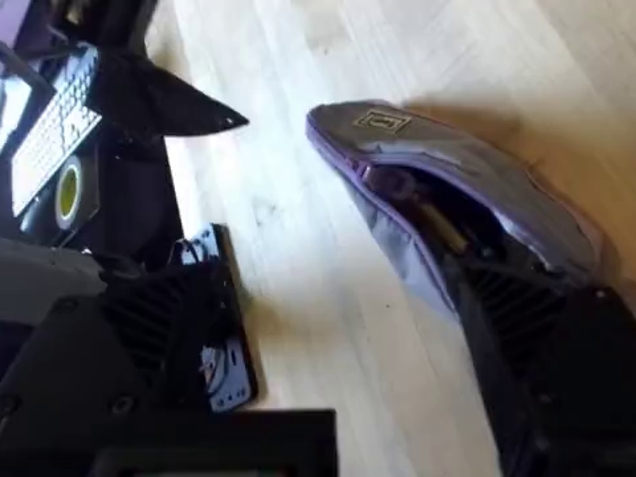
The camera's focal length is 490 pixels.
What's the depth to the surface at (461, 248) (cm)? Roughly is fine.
I'd estimate 28 cm.
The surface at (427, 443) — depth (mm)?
About 351 mm from the camera.
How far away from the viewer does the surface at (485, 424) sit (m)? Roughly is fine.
The depth is 0.32 m.
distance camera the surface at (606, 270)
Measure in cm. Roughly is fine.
That's 28 cm.
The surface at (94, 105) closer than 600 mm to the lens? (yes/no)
Yes.
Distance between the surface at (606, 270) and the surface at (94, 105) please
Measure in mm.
About 338 mm.
